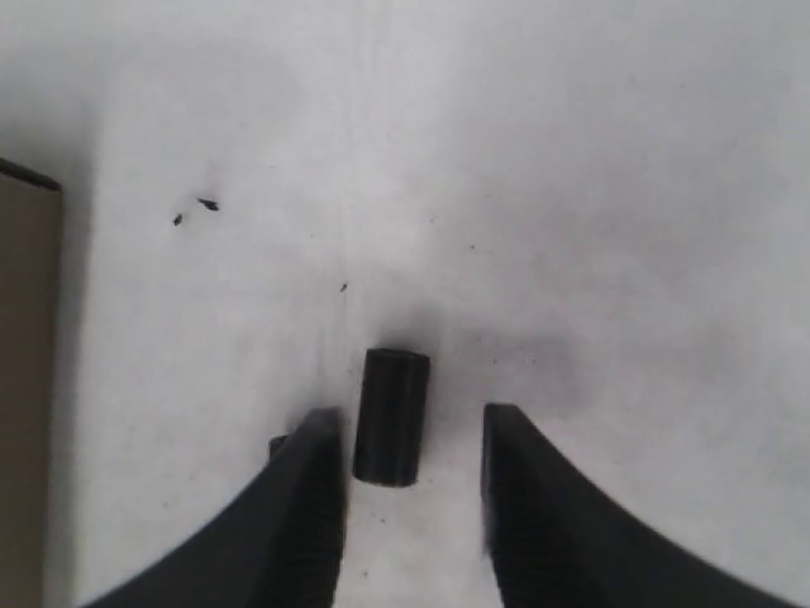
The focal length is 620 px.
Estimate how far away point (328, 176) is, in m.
0.181
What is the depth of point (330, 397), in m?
0.176
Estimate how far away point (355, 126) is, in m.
0.182
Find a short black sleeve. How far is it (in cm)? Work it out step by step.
Pixel: (390, 416)
Endpoints: (383, 485), (399, 350)
Span in the image = sqrt((399 - 383)**2 + (485 - 350)**2) = 136 px
Real span ~ 3.4 cm
Distance from the camera = focal length * real span / span in the image = 620 * 3.4 / 136 = 15.5 cm
